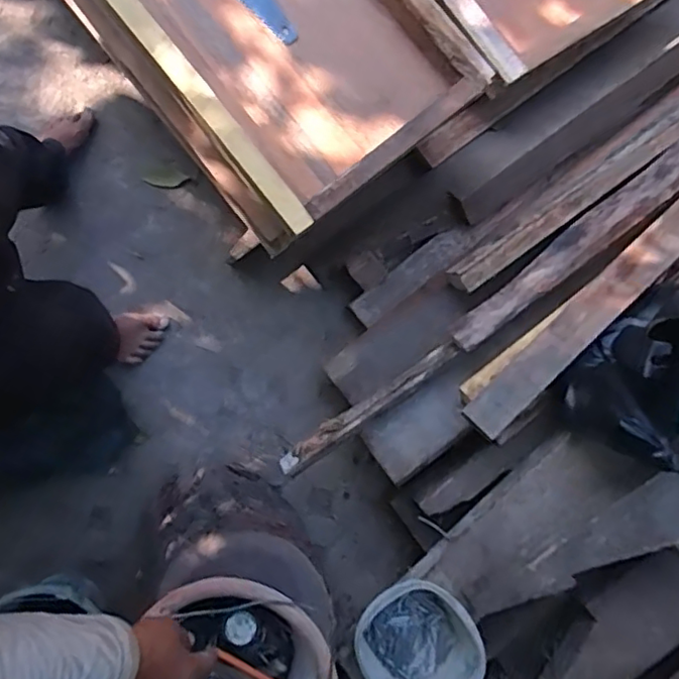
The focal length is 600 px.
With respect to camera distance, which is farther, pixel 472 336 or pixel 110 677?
pixel 472 336

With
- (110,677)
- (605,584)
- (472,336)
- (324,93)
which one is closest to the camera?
(110,677)

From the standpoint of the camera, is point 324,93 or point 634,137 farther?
point 634,137

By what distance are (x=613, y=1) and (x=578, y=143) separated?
10.17 inches

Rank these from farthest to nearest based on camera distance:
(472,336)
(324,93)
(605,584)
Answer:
(605,584)
(472,336)
(324,93)

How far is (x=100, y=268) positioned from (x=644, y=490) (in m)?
1.038

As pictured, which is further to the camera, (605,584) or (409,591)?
(605,584)

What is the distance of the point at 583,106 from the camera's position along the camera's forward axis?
1.172 m

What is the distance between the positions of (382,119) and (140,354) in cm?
67.4

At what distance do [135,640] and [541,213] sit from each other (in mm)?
903

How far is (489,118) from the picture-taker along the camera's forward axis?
120.3 cm

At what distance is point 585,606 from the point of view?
1.154 metres

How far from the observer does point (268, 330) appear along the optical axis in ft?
4.058

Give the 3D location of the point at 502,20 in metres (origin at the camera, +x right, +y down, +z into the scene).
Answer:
(0.313, -0.622, 1.134)

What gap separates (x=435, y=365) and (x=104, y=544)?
2.627ft

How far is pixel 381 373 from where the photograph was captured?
113.1 cm

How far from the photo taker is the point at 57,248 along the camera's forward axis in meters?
1.183

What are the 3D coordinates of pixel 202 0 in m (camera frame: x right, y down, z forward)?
(-0.233, -0.579, 0.921)

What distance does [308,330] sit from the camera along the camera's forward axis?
123.5cm

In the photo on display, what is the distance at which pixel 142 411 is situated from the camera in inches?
48.50

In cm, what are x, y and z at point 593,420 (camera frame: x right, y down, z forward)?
(36.3, 10.8, 97.0)

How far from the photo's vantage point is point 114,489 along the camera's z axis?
3.986ft

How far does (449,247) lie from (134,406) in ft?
2.385
